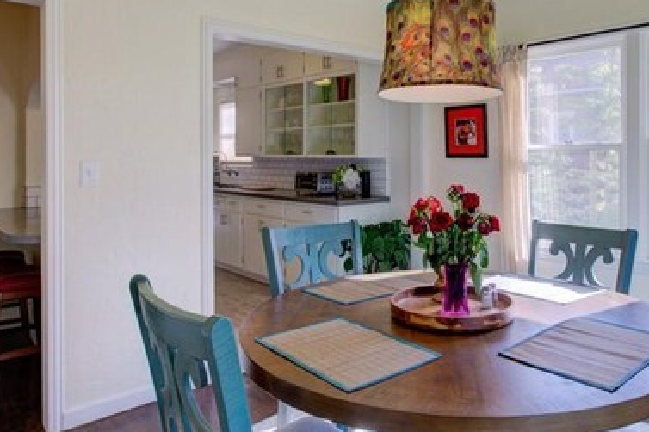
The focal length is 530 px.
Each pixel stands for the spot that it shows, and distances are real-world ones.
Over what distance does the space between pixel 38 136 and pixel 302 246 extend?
2.91 meters

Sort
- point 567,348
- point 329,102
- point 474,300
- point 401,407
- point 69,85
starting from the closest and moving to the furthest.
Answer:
point 401,407
point 567,348
point 474,300
point 69,85
point 329,102

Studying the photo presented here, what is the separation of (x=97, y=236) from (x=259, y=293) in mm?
2410

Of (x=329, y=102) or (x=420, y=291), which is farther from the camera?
(x=329, y=102)

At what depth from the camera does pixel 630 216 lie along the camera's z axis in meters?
2.94

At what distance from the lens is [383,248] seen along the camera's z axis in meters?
4.25

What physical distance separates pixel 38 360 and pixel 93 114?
181 cm

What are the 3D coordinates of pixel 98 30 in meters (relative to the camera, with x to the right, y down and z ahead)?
(-1.08, -0.92, 2.66)

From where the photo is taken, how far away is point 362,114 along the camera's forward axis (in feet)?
15.1

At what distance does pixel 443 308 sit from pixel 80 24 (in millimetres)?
2169

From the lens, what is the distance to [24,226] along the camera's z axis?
332 centimetres

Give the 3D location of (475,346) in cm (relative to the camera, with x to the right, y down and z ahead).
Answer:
(41, 35, 143)

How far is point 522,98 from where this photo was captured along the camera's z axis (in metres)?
3.30

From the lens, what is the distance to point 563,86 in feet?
10.6

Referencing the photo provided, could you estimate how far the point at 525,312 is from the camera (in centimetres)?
169

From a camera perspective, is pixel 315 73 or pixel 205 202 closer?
pixel 205 202

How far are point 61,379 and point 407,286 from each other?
5.71 ft

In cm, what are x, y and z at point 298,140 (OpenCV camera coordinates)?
(-24, -78, 537)

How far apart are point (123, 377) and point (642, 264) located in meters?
2.87

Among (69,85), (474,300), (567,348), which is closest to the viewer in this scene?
(567,348)

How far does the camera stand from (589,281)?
2202mm

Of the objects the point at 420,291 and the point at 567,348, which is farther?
the point at 420,291

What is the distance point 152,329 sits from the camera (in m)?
1.21
